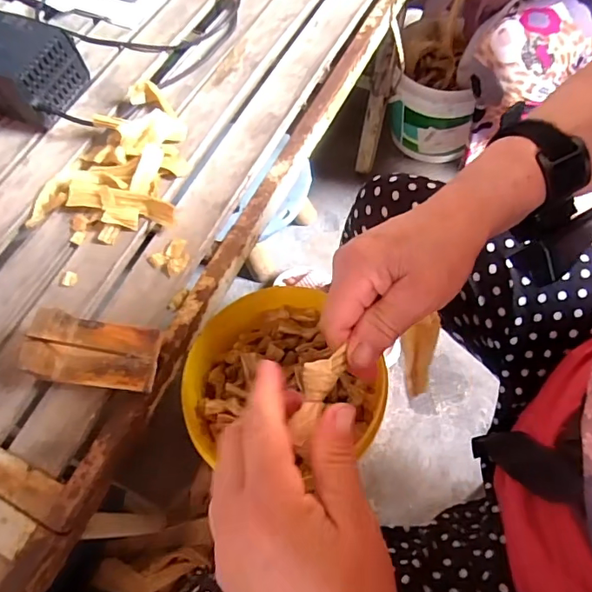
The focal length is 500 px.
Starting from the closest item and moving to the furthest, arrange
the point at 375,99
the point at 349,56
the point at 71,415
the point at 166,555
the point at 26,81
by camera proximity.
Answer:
1. the point at 71,415
2. the point at 26,81
3. the point at 349,56
4. the point at 166,555
5. the point at 375,99

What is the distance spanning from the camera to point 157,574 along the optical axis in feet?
2.46

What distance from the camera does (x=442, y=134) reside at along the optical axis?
3.218ft

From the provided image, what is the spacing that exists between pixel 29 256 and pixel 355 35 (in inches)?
20.00

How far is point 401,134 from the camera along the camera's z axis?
104.2 cm

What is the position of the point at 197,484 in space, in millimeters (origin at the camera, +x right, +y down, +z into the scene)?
(-144, 283, 815)

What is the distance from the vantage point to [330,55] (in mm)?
672

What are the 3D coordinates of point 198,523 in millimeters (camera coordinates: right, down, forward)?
(-133, 320, 765)

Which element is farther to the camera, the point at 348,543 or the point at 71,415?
the point at 71,415

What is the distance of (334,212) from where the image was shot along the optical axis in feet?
3.40

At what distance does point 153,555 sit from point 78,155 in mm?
576

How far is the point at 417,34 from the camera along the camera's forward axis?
0.97 meters

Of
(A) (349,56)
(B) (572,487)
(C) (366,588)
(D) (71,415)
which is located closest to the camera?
(C) (366,588)

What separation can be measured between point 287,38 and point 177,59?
6.15 inches

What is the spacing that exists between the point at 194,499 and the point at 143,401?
34.3cm

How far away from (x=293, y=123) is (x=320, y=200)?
40.0 cm

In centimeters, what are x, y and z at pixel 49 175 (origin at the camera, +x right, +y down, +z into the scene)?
(-30.3, -15.6, 64.8)

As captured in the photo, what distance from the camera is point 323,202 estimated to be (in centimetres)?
103.2

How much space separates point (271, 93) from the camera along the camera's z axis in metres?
0.65

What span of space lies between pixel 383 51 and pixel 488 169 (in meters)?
0.69

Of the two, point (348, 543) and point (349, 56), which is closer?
point (348, 543)

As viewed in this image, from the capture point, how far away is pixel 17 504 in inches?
19.54

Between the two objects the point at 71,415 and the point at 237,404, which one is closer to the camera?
the point at 71,415
